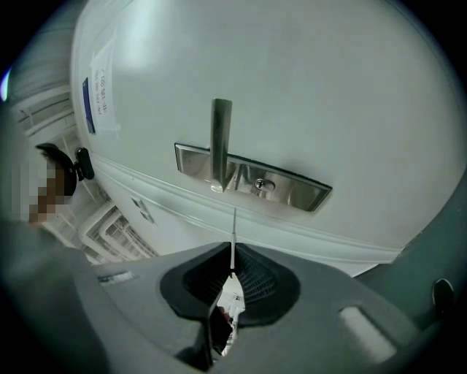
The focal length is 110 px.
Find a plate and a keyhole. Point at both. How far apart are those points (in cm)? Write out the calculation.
Plate: at (291, 191), depth ≈ 18.8 cm
Keyhole: at (260, 186), depth ≈ 20.0 cm
Offset across the image ≈ 5.6 cm
Depth offset = 20.0 - 18.8 = 1.2 cm
Straight-line distance = sqrt(offset across the image^2 + depth offset^2) = sqrt(5.6^2 + 1.2^2) = 5.7 cm
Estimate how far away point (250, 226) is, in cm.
27.7
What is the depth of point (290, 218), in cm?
23.9
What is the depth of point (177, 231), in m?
0.484
